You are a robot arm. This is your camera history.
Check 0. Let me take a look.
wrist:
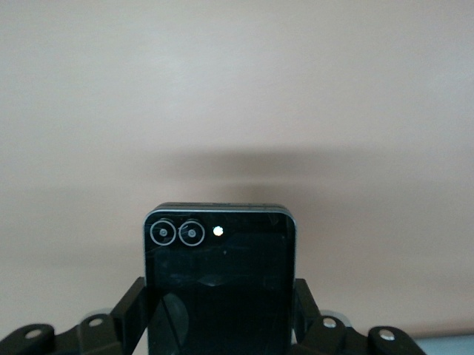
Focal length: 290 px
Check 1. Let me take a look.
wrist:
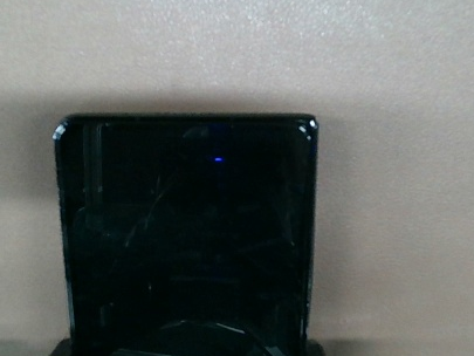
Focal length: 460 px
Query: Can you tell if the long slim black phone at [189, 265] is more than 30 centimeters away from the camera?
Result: No
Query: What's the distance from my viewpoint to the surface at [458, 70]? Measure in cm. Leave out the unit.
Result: 13.1
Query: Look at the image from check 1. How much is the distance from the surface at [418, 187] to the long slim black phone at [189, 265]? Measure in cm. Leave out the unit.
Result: 7.2
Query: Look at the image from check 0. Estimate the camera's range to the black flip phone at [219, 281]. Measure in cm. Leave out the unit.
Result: 14.1
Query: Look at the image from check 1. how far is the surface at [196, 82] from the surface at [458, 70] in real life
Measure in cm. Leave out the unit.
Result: 7.4
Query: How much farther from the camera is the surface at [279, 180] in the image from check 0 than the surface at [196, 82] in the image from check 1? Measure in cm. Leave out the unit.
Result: 18.4
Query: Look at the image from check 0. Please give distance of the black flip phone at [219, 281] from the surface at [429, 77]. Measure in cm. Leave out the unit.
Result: 29.7
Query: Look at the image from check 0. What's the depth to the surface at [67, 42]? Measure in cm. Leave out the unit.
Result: 27.0
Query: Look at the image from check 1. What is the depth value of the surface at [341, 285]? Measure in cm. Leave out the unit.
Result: 14.4
